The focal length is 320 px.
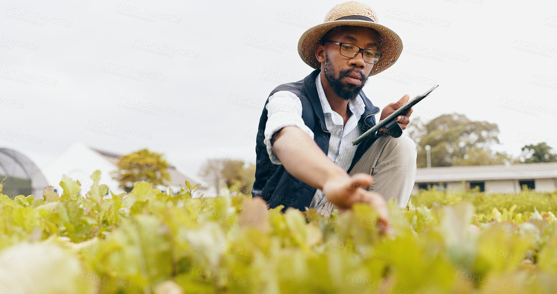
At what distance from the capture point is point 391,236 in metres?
0.73

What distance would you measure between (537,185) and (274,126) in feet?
115

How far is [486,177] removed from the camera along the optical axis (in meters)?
27.8

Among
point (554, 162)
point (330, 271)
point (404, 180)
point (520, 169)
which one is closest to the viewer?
point (330, 271)

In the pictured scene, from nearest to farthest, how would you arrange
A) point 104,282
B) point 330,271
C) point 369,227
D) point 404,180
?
1. point 330,271
2. point 104,282
3. point 369,227
4. point 404,180

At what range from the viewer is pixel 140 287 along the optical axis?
1.66 feet

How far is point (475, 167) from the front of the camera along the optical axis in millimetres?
31906

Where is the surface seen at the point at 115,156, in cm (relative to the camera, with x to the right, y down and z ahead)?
(-2043, 122, 4016)

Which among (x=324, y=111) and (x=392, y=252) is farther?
(x=324, y=111)

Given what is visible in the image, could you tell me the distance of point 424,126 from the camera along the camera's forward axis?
4559 centimetres

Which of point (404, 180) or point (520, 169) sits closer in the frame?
point (404, 180)

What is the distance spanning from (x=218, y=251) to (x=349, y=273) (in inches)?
10.4

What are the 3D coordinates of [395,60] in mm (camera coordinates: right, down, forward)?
(1235, -912, 3383)

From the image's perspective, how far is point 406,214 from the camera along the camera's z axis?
115cm

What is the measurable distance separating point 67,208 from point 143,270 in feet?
2.23

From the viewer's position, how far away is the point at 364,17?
8.96 ft

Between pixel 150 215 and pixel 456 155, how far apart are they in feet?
160

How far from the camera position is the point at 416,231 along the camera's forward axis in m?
1.01

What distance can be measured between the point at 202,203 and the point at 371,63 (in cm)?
206

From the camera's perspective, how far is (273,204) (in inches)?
99.3

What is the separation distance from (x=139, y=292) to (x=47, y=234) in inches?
23.9

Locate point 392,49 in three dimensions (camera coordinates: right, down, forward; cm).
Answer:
(115, -97, 321)

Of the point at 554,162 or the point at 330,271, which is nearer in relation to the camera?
the point at 330,271
